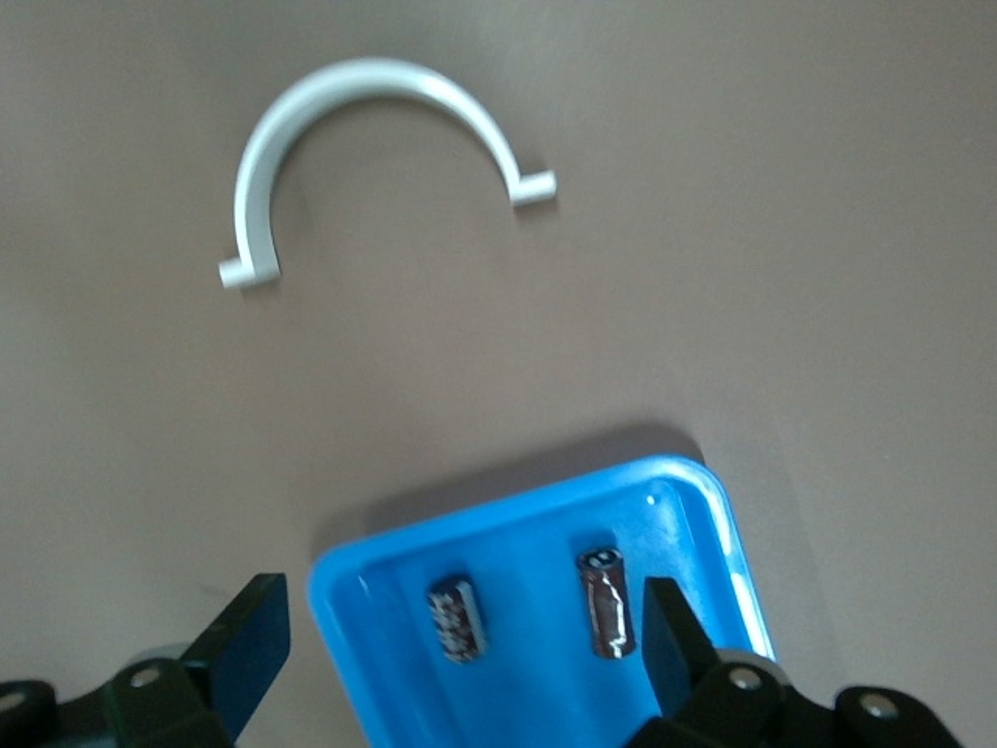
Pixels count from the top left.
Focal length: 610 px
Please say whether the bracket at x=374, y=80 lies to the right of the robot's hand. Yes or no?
No
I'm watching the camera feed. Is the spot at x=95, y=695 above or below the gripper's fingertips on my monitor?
Below
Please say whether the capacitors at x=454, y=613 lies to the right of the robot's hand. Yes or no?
No
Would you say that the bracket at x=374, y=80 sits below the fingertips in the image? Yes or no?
No
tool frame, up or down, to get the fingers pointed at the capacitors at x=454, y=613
Down
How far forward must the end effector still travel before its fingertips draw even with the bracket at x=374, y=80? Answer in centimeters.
17.5 centimeters
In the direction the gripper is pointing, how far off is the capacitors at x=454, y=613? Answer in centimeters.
19.9 centimeters
